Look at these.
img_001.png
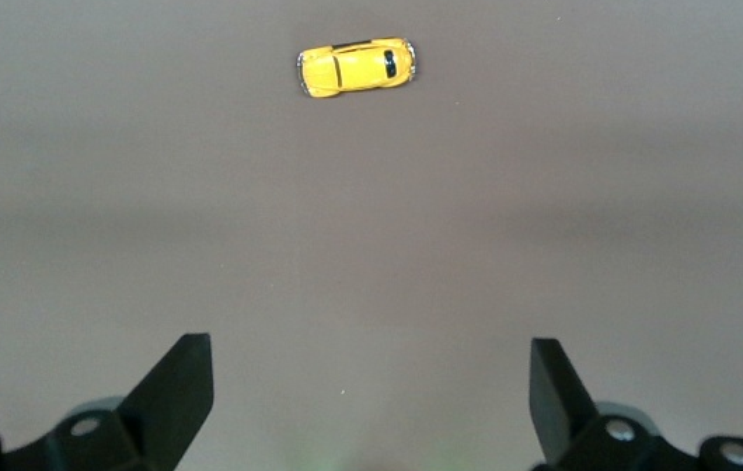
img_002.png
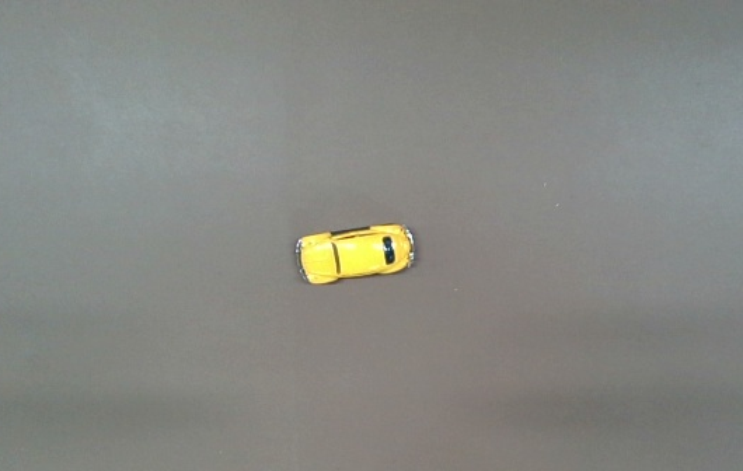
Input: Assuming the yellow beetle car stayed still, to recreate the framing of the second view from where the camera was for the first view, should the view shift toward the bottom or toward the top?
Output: Toward the top.
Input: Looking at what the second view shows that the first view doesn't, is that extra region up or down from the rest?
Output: Up.
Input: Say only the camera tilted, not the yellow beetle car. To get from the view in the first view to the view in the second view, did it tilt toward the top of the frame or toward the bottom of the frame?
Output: Toward the top of the frame.
